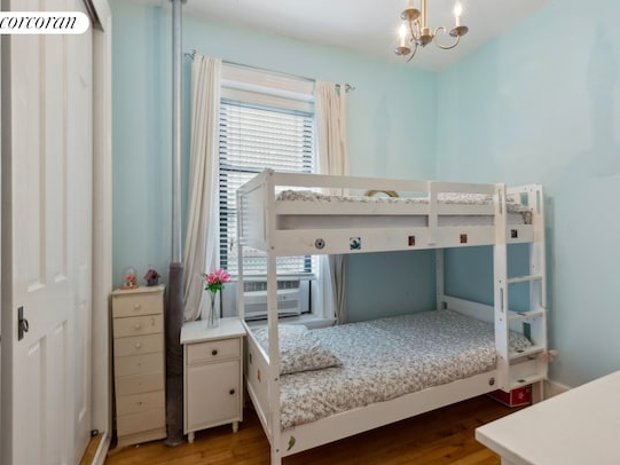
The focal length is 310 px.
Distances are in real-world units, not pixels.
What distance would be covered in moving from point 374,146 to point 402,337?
69.5 inches

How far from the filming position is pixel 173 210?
7.43 ft

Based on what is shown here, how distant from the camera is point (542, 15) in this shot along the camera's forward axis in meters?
2.28

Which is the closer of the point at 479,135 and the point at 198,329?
the point at 198,329

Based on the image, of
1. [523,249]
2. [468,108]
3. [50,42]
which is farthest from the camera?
[468,108]

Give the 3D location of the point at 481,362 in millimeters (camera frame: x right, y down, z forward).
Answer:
(1124, 846, 1953)

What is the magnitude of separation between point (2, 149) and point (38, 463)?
1.11 metres

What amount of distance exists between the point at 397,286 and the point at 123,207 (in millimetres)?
2397

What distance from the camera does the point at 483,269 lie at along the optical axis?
2.76 m

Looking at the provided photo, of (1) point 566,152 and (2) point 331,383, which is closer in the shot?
(2) point 331,383

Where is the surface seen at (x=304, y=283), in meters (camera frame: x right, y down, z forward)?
(-0.04, 0.47, 2.86)

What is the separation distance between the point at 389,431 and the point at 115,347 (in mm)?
1838

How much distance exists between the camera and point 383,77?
303 cm

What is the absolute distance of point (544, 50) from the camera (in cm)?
227

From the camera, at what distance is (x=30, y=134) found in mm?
1179

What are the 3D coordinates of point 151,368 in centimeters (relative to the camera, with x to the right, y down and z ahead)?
(-99, 86, 205)

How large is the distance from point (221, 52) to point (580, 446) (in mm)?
2949

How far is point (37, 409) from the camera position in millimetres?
1210

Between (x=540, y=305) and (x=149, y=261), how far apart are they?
2.86 m

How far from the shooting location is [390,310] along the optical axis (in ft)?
9.87

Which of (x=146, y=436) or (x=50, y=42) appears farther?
(x=146, y=436)

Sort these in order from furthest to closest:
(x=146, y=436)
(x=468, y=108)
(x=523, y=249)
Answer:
(x=468, y=108) > (x=523, y=249) > (x=146, y=436)

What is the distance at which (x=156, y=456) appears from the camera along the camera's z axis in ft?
6.29
